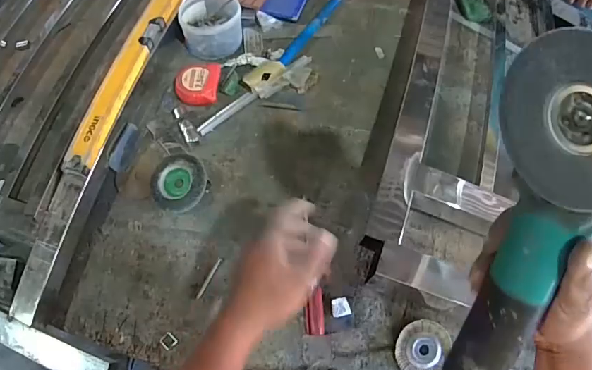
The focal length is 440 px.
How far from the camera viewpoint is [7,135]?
0.714 metres

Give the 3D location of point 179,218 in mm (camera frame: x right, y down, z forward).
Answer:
(-180, 51, 660)

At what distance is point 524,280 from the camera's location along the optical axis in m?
0.260

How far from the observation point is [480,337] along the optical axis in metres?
0.287

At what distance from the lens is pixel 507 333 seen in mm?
271

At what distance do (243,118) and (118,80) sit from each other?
8.80 inches

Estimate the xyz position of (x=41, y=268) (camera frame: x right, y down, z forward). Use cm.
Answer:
(-38.1, 11.7, 56.3)

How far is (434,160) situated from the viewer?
2.310ft

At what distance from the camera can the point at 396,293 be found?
63.2 centimetres

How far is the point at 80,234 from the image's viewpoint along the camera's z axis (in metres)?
0.625

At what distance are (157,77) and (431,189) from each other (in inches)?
20.45

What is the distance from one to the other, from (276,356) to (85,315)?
298 millimetres

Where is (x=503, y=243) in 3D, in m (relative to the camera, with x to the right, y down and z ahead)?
(0.146, 0.037, 0.278)

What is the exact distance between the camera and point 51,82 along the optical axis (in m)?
0.738

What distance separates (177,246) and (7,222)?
11.70 inches

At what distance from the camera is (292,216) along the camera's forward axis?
448mm

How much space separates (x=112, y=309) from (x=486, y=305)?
20.71 inches
